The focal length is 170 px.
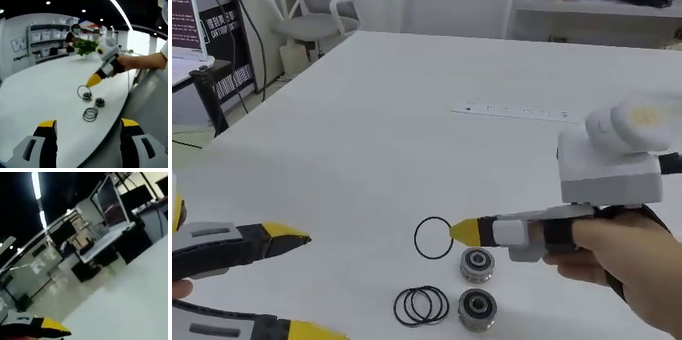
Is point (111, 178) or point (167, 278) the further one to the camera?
point (111, 178)

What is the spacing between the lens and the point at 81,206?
5.168 meters

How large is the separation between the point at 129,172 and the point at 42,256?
134.01 inches

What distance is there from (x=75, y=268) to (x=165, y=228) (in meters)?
2.225

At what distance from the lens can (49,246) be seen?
5.196 metres

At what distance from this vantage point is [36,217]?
4657 mm

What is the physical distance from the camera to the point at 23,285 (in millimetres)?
5032

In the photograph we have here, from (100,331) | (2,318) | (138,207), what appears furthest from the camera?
(138,207)

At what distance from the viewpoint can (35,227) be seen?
16.761 feet

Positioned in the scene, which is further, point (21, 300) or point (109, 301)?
point (21, 300)

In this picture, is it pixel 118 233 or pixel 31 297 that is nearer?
pixel 118 233

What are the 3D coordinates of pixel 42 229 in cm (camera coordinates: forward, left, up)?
(526.9, 139.1, 87.7)

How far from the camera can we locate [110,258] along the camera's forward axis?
10.972ft

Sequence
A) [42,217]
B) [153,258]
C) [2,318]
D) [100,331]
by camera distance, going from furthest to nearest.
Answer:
[42,217] → [153,258] → [100,331] → [2,318]

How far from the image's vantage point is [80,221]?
508.4 cm

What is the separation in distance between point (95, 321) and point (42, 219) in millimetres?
4836

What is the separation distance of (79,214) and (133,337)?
5054mm

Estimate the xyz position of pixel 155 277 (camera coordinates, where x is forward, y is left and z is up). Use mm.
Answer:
(386, -179, -52)

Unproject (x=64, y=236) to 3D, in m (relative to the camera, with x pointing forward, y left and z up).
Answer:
(3.557, 0.441, 0.416)

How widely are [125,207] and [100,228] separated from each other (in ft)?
13.754

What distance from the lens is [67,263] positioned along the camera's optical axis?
3.640 metres

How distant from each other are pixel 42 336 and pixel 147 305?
0.696 feet

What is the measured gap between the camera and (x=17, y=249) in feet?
16.764
